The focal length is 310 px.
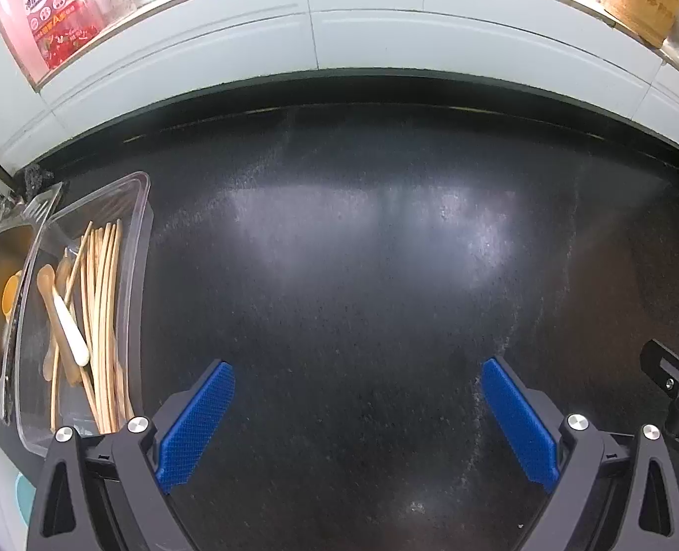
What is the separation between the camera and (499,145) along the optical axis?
279mm

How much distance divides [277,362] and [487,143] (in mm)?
297

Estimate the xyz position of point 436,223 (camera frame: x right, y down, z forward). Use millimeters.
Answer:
(81, -44, 244)

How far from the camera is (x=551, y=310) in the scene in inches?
8.03

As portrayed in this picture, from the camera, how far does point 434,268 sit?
228 mm

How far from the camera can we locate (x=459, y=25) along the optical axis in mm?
221

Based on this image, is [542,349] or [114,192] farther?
[114,192]

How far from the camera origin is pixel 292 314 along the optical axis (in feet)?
0.736

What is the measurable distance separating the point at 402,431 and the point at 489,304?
0.113 m

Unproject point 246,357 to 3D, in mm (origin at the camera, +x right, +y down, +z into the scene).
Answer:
(-69, 60, 214)

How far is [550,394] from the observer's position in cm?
17.8

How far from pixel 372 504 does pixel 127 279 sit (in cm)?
24.4

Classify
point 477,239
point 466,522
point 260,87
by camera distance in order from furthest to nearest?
point 260,87, point 477,239, point 466,522

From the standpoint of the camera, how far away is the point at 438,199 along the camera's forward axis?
25.4 cm

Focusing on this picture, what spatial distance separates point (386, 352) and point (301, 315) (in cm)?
6.8

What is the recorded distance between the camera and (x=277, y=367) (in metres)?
0.209

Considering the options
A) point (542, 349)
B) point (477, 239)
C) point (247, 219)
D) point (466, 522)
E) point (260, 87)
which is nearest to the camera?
point (466, 522)

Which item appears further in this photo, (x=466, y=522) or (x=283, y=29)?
(x=283, y=29)

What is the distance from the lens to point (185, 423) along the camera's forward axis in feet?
0.249

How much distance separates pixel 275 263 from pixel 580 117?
41.8cm

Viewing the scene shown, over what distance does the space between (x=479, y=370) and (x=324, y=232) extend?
0.161 metres

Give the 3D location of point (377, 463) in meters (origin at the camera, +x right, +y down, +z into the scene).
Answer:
(0.024, 0.125, 0.175)

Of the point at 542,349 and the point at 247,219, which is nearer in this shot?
the point at 542,349
